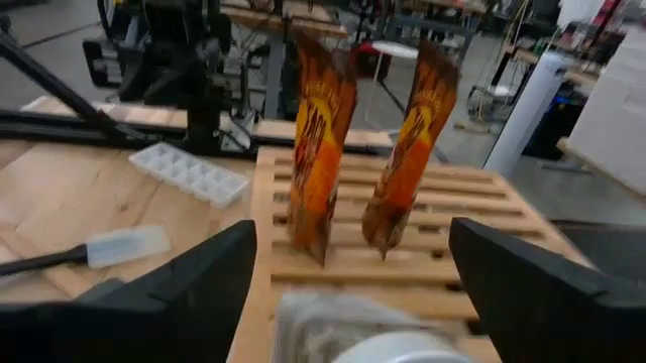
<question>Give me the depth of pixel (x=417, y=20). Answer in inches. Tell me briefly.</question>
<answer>Measured from the camera, pixel (x=417, y=20) is 157.5 in away.</answer>
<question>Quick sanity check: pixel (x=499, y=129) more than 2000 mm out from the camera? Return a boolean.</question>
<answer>true</answer>
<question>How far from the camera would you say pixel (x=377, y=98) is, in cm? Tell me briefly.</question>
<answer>Measured from the camera, pixel (x=377, y=98) is 341.4 cm away.</answer>
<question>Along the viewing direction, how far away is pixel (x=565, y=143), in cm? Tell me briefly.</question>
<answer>The distance from the camera to pixel (x=565, y=143) is 98.3 cm.</answer>
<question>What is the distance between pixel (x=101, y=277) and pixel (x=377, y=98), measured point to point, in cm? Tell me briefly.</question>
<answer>The Euclidean distance from pixel (x=101, y=277) to pixel (x=377, y=98) measures 331.1 cm.</answer>
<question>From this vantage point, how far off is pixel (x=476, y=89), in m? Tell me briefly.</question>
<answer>Pixel (x=476, y=89) appears at a camera distance of 3.637 m.</answer>
